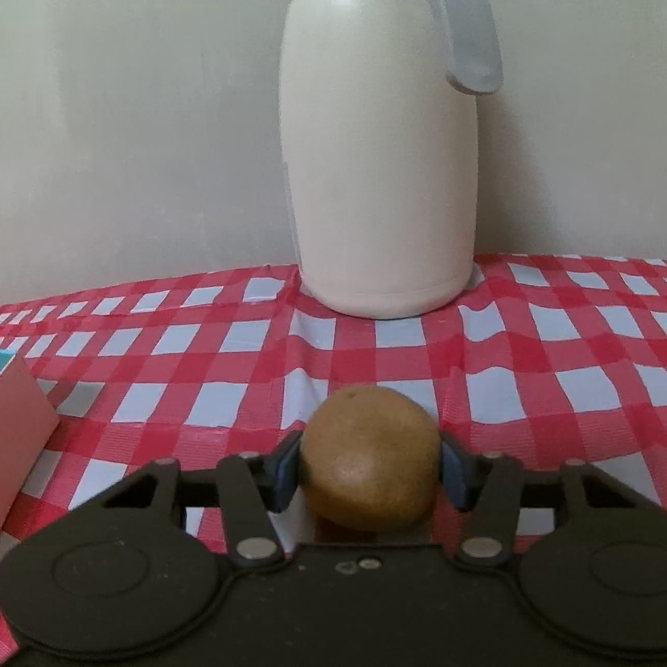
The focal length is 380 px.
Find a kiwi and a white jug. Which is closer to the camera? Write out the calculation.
Kiwi: pixel (370, 445), depth ≈ 11.2 cm
White jug: pixel (378, 140), depth ≈ 17.3 cm
Comparison: 11.2 < 17.3
Answer: kiwi
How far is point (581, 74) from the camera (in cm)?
23.4
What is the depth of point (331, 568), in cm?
5.3
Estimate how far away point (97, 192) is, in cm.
30.8
